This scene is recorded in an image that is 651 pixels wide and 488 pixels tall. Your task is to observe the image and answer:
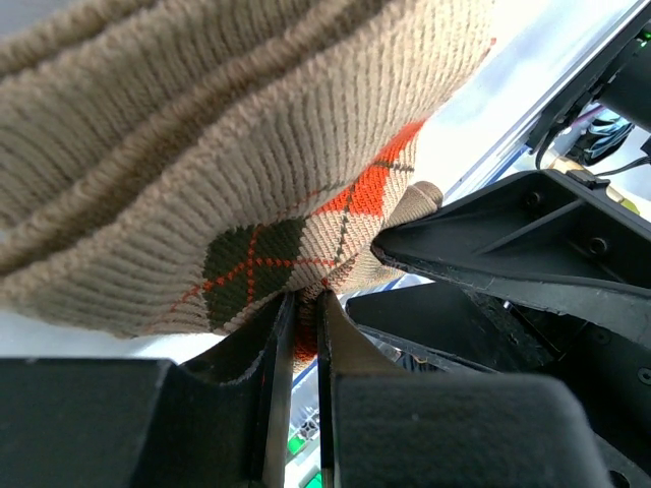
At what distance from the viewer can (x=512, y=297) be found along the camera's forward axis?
0.13m

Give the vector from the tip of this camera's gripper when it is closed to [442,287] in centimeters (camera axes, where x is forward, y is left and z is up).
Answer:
(3.5, -6.1, -0.1)

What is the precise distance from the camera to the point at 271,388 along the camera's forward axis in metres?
0.09

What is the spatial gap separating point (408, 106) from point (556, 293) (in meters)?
0.09

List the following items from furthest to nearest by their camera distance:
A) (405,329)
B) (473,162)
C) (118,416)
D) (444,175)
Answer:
(473,162), (444,175), (405,329), (118,416)

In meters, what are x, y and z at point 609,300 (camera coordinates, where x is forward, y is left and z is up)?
(0.120, -0.087, -0.016)

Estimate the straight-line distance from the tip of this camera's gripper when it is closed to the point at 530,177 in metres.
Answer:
0.10

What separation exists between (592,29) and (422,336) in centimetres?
23.6

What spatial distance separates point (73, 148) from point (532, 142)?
0.37 metres

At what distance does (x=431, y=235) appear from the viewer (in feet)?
0.46

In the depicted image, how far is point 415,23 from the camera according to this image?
0.06m

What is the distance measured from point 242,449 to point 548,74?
278 millimetres

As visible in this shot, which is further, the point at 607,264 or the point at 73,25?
the point at 607,264

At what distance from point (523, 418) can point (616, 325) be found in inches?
4.68

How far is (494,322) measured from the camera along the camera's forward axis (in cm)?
17.4

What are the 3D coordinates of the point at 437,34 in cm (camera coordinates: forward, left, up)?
(6.7, -1.9, 3.6)

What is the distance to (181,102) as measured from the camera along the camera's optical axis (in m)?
0.06

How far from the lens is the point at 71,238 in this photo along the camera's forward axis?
0.06m

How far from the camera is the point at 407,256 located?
13.3cm

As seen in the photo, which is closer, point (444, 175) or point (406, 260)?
point (406, 260)

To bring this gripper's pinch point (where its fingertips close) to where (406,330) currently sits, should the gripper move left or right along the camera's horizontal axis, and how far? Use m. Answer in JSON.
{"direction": "right", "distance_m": 0.039}

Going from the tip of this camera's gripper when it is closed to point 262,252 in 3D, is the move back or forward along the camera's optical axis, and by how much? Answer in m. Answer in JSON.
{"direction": "back", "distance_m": 0.053}

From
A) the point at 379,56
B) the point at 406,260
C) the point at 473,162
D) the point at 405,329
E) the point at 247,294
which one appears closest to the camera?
the point at 379,56

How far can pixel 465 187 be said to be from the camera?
302 millimetres

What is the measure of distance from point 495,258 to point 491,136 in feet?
0.49

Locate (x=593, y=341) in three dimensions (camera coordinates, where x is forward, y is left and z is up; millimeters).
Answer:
(155, -106, -37)
